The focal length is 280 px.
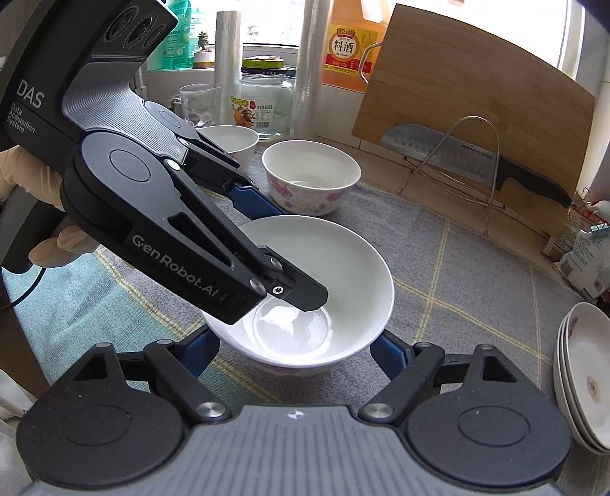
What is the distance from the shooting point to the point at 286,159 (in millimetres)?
326

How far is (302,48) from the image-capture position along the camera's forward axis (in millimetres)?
356

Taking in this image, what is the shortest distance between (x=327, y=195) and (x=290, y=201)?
39mm

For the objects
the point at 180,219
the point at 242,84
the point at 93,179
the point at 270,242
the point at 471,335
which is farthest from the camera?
the point at 242,84

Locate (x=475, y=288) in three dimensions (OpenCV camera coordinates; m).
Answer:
(0.193, 0.029, 0.260)

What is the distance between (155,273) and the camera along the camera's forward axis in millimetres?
80

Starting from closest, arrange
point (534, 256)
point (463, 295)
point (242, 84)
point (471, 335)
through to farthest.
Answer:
point (471, 335) → point (463, 295) → point (534, 256) → point (242, 84)

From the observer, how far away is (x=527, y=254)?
0.318 m

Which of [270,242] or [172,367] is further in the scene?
[270,242]

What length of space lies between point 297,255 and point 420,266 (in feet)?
0.541

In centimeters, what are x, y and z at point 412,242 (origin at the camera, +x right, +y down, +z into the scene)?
(13.2, -2.1, 30.1)

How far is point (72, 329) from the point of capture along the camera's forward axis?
0.177 meters

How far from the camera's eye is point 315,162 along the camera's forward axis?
0.336m

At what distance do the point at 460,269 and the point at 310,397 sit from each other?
218mm

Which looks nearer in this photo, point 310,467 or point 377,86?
point 310,467

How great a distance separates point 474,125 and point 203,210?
0.371m

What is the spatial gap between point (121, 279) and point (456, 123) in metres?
0.415

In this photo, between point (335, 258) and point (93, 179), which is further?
point (335, 258)

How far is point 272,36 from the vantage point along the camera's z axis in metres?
0.540

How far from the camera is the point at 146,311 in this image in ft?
0.671

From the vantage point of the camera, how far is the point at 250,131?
360 mm

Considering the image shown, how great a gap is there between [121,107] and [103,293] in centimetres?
17.0

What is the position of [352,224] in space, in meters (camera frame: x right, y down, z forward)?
(0.064, -0.042, 0.313)
